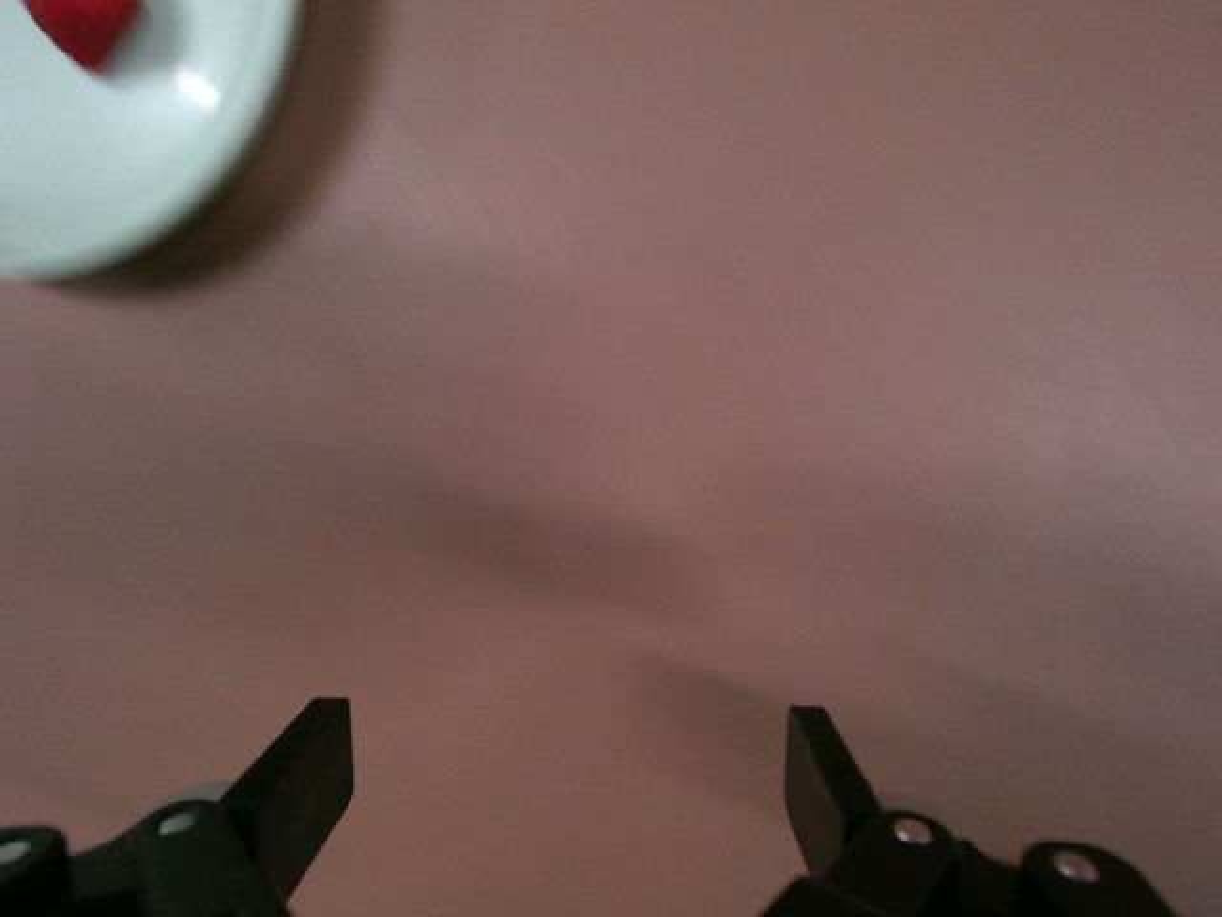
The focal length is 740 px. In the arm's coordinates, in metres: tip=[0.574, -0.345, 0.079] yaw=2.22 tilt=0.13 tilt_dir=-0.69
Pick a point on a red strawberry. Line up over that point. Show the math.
Red strawberry: at (86, 37)
Where the gripper would land: (617, 623)
Error right in the picture ≈ -0.155 m
Error up in the picture ≈ 0.186 m
Picture right, in the arm's axes = (cos(yaw), sin(yaw)) = (cos(2.22), sin(2.22)) = (-0.605, 0.797)
Picture up, in the arm's axes = (-sin(yaw), cos(yaw)) = (-0.797, -0.605)
Move = error right × picture right + error up × picture up = -0.155 × (-0.605, 0.797) + 0.186 × (-0.797, -0.605) = (-0.054, -0.236) m
Goal = tip + move = (0.574, -0.345) + (-0.054, -0.236) = (0.520, -0.581) m
Distance to move = √((-0.054)² + (-0.236)²) = 0.242 m
Lined up before moving (within 0.02 m)? 0.242 ≥ 0.02, so no
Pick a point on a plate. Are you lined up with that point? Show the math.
Plate: at (111, 153)
Where the gripper would land: (617, 623)
Error right in the picture ≈ -0.161 m
Error up in the picture ≈ 0.157 m
Picture right, in the arm's axes = (cos(yaw), sin(yaw)) = (cos(2.22), sin(2.22)) = (-0.605, 0.797)
Picture up, in the arm's axes = (-sin(yaw), cos(yaw)) = (-0.797, -0.605)
Move = error right × picture right + error up × picture up = -0.161 × (-0.605, 0.797) + 0.157 × (-0.797, -0.605) = (-0.028, -0.223) m
Goal = tip + move = (0.574, -0.345) + (-0.028, -0.223) = (0.546, -0.568) m
Distance to move = √((-0.028)² + (-0.223)²) = 0.225 m
Lined up (within 0.02 m)? 0.225 ≥ 0.02, so no
